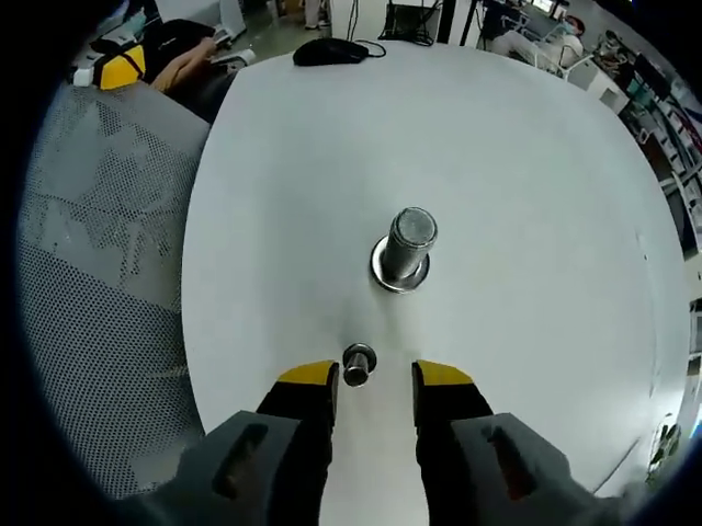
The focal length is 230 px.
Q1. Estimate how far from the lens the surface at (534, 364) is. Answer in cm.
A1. approx. 13.4 centimeters

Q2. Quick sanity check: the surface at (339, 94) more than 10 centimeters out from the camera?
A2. yes

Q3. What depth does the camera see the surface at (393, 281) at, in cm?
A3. approx. 13.8 centimeters

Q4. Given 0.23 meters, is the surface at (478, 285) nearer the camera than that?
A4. yes

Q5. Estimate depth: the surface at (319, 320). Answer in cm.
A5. approx. 14.8 centimeters

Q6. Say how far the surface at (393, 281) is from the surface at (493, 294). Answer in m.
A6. approx. 0.079 meters

